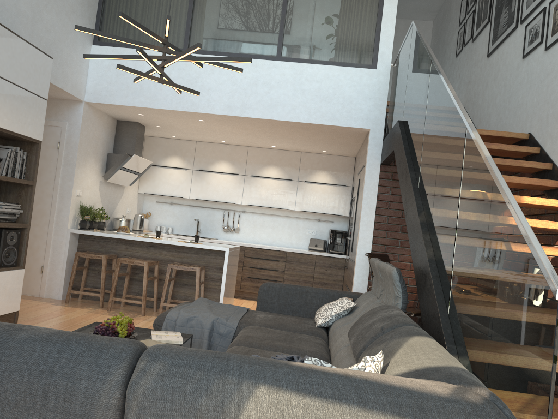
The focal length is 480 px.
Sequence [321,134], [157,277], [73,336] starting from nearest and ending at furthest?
[73,336] < [157,277] < [321,134]

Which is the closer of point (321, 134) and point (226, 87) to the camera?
point (226, 87)

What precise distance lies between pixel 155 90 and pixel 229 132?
52.3 inches

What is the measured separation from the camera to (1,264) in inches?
166

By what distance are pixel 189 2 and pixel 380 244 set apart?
3.67m

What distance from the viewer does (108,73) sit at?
5858mm

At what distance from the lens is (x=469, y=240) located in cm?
216

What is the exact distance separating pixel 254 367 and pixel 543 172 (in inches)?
143

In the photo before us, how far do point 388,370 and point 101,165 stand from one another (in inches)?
221

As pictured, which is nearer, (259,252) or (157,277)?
(157,277)

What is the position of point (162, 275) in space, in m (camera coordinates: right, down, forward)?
(-1.42, 0.80, 5.91)

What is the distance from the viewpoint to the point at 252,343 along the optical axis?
3027 mm

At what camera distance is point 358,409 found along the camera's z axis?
1.26m

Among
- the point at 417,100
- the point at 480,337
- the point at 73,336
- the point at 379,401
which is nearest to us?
the point at 379,401

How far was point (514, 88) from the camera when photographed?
195 inches

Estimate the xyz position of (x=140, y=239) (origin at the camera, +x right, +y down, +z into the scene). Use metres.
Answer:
(-1.64, 0.36, 5.73)

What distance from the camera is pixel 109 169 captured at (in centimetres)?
663

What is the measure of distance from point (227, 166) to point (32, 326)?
6433 millimetres

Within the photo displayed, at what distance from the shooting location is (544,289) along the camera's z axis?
1.42 metres

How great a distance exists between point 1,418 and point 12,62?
3.50 meters

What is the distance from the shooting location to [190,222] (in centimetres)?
813

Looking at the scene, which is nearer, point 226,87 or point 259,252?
point 226,87

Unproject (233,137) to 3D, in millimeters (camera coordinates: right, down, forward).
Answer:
(-675, -1063, 7167)
